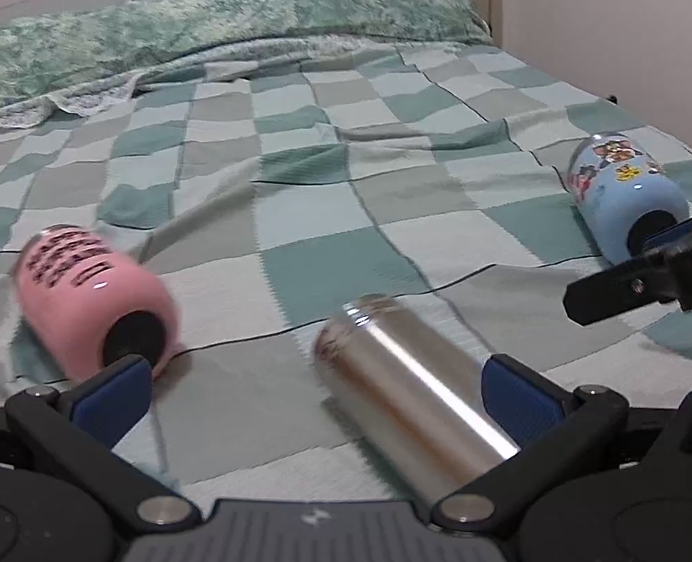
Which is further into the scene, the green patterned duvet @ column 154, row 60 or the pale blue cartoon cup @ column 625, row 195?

green patterned duvet

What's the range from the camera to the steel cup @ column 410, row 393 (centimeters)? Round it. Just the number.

22

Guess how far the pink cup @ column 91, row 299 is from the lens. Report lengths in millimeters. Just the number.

251

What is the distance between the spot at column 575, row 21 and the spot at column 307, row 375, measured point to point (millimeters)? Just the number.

2022

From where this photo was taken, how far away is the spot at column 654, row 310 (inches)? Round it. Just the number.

12

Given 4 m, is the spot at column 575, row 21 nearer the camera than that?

Yes

